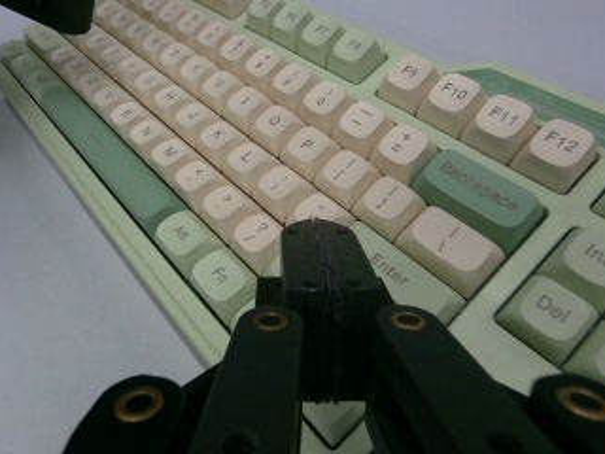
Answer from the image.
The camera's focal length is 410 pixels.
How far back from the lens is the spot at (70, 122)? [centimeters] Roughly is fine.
19 cm
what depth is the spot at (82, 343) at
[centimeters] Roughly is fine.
16 cm
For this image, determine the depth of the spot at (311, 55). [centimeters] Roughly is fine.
18 cm
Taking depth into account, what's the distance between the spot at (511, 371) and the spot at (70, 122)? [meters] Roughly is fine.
0.20 m
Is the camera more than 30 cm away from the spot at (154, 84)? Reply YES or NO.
NO
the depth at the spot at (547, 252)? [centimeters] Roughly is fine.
12 cm
